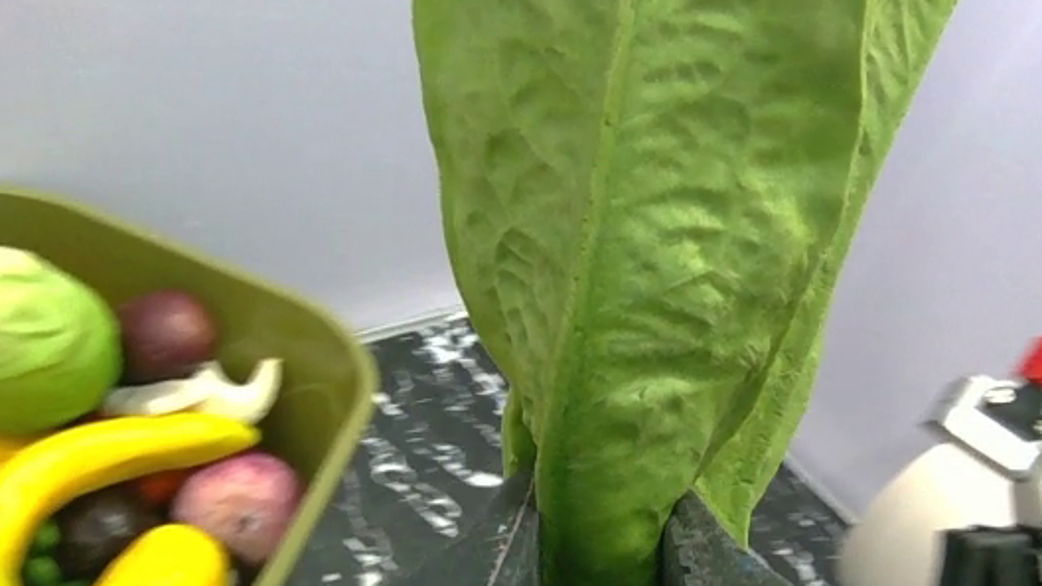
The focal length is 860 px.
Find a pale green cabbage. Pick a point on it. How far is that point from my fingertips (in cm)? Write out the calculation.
Where the fingertips would meet: at (602, 499), depth ≈ 14.9 cm
Pale green cabbage: at (0, 334), depth ≈ 40.4 cm
Forward = object depth − fingertip depth = 40.4 − 14.9 = 25.5 cm
Right of the fingertips ≈ -29.2 cm
Down from the fingertips ≈ -4.6 cm
Distance = √(forward² + right² + down²) = √(25.5² + (-29.2)² + (-4.6)²) = 39.0 cm
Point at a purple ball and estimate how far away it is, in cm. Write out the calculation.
Pixel: (164, 330)
Edges: (165, 290), (172, 377)
Apparent size = √((172 − 165)² + (377 − 290)²) = 87 px
Actual size ≈ 5.0 cm
Distance from the camera = focal length × actual size ÷ apparent size = 860 × 5.0 ÷ 87 = 49.4 cm
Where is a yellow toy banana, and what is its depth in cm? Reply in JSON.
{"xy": [70, 480], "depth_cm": 43.8}
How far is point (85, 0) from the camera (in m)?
0.448
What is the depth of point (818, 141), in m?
0.102
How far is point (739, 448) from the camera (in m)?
0.129
